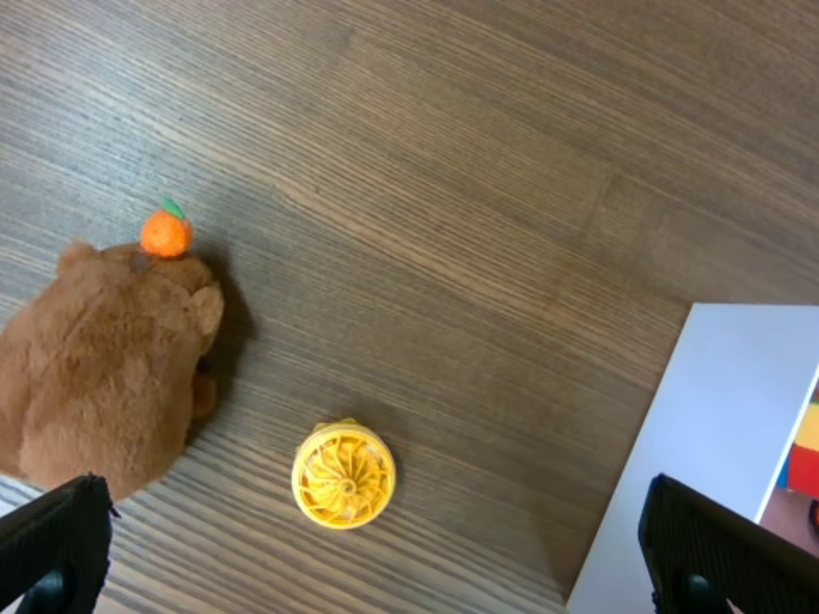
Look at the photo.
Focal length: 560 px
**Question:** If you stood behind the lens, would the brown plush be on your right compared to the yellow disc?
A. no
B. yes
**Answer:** A

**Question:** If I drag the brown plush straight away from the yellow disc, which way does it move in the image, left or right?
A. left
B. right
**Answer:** A

